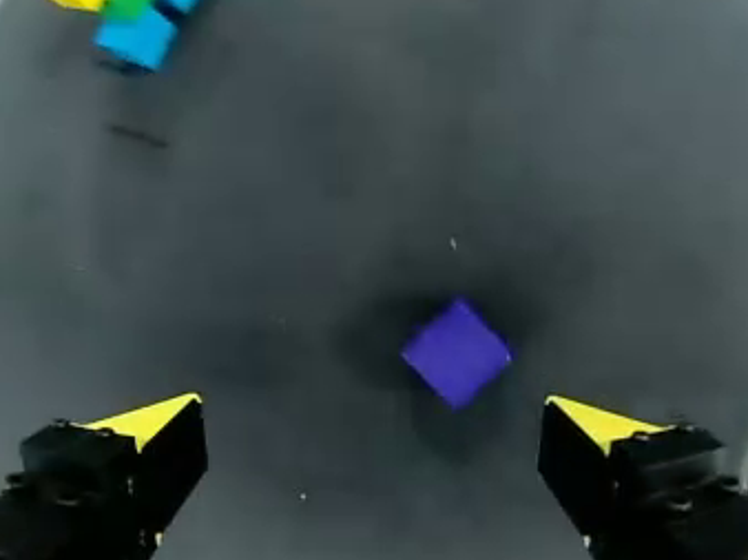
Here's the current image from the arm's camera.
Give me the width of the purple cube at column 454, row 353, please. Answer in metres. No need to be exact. 0.03 meters.
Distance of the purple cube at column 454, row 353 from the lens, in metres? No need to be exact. 0.16 meters.
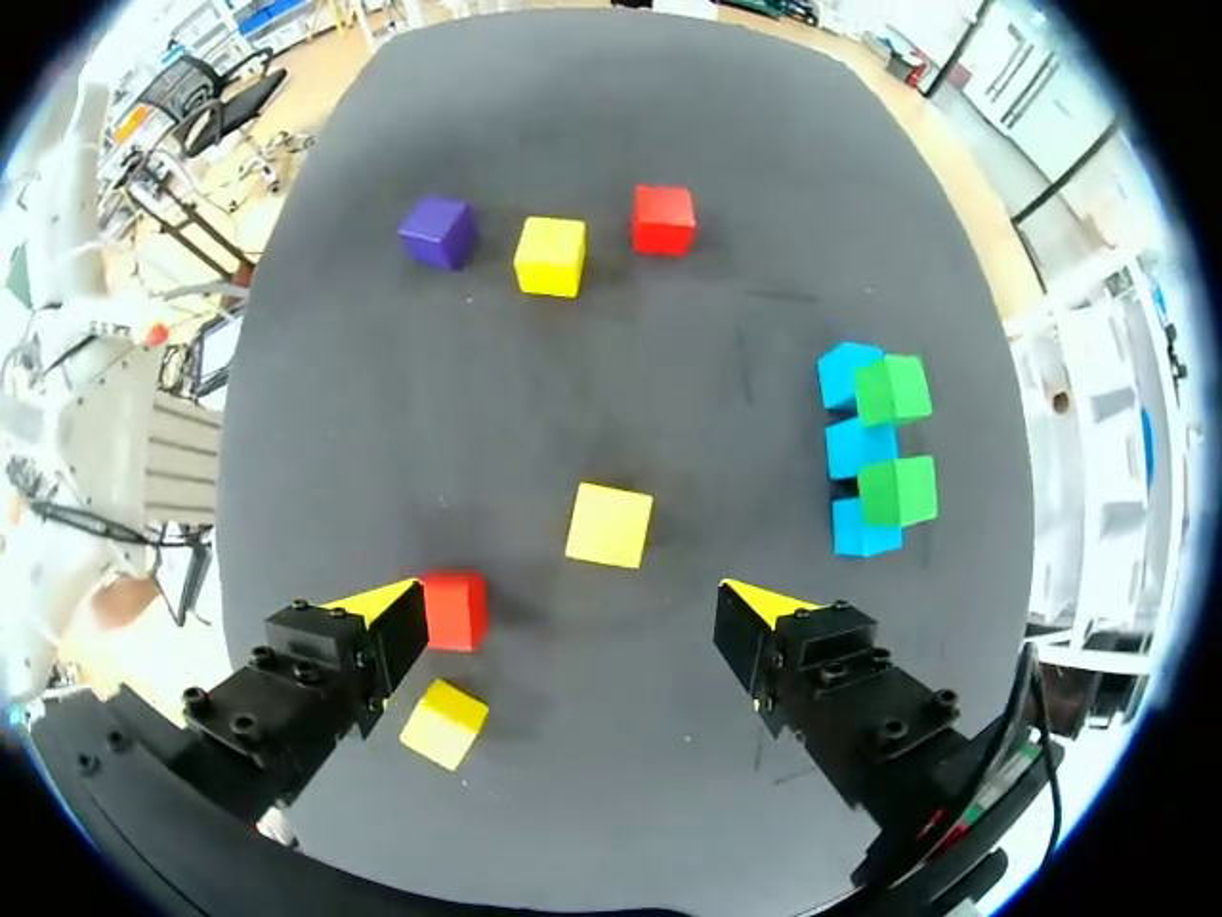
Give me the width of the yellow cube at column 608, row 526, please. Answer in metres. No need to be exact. 0.03 meters.
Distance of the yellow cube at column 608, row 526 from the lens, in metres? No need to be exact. 0.16 meters.
